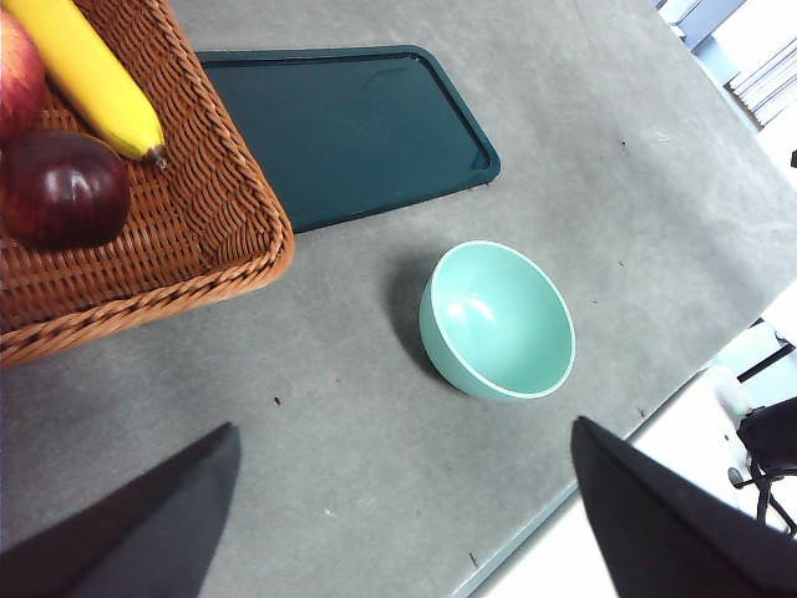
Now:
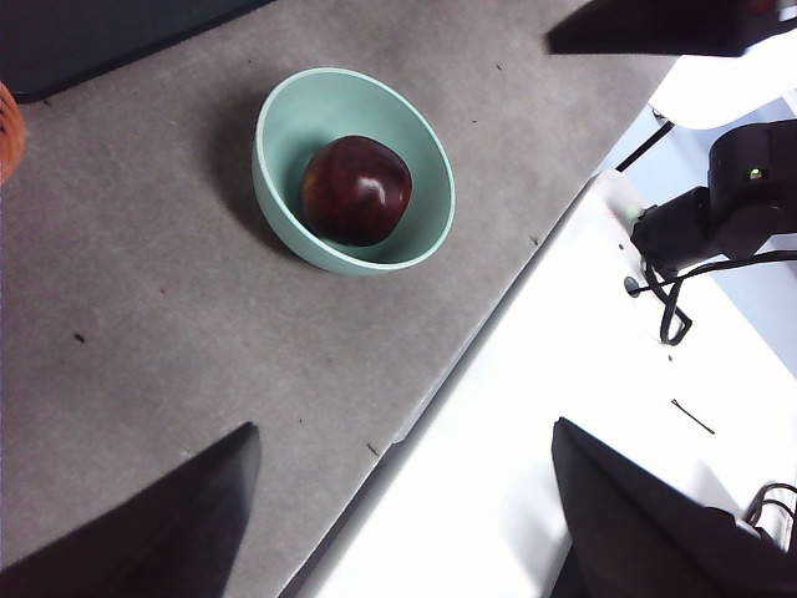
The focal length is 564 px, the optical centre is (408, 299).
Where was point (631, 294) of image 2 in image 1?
[736, 486]
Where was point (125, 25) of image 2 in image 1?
[352, 196]
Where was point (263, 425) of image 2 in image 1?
[388, 506]
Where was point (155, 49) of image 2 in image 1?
[367, 214]
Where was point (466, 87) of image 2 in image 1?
[591, 275]
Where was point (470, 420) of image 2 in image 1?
[564, 561]
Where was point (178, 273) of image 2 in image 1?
[351, 370]
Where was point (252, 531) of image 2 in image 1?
[364, 596]
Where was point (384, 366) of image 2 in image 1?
[493, 487]
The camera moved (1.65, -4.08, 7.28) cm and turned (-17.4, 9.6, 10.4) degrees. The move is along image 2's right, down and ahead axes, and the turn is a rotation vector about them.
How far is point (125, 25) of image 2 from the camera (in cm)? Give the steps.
In image 1: (352, 196)
Lens distortion: small
With the camera's turn undone = (352, 196) rotated by (17.4, -9.6, -10.4) degrees = (204, 19)
Disparity in x = 204 - 125 = 79 px
Pixels from centre = 204 - 408 = -204 px
Depth = (focal length × move right - pixels from centre × move ahead) / disparity = (564 × 1.65 - (-204) × 7.28) / 79 = (930.6 - (-1485.12)) / 79 = 2415.72 / 79 = 30.6 cm
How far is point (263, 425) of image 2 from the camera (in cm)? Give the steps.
In image 1: (388, 506)
Lens distortion: small
With the camera's turn undone = (388, 506) rotated by (17.4, -9.6, -10.4) degrees = (317, 337)
Disparity in y = 337 - 425 = -88 px
Pixels from centre = 337 - 299 = 38 px
Depth = (focal length × move down - pixels from centre × move ahead) / disparity = (564 × (-4.08) - 38 × 7.28) / (-88) = (-2301.12 - 276.64) / (-88) = -2577.76 / (-88) = 29.3 cm
